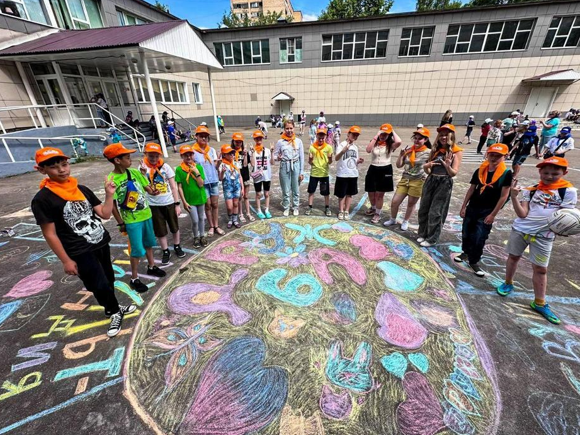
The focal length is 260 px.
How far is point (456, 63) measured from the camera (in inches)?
852

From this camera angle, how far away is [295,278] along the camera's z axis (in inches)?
157

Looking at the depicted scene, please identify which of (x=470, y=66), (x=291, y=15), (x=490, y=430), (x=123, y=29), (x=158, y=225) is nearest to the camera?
(x=490, y=430)

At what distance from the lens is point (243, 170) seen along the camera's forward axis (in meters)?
5.73

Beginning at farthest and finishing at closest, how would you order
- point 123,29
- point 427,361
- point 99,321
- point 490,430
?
point 123,29
point 99,321
point 427,361
point 490,430

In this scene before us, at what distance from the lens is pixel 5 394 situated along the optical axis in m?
2.41

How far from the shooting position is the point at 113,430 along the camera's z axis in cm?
215

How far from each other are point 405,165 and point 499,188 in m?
1.72

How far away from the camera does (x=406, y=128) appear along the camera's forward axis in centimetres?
2371

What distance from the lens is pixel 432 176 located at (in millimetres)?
4446

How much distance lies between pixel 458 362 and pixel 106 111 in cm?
1665

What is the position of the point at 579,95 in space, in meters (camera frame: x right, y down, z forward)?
(23.51, -9.90, 20.96)

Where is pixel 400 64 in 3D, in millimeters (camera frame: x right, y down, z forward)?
(9663, -13343, 22443)

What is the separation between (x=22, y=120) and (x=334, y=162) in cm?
1425

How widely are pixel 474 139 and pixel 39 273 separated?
22182 millimetres

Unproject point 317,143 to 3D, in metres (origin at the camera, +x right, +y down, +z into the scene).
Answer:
(0.60, -1.64, 5.67)

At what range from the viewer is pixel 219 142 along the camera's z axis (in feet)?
55.7

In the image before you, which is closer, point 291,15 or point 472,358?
point 472,358

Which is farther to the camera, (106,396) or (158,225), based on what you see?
(158,225)

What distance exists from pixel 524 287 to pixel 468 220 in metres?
1.18

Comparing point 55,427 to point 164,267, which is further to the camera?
point 164,267

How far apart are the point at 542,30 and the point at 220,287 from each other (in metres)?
30.7

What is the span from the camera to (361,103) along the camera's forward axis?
24.2 m
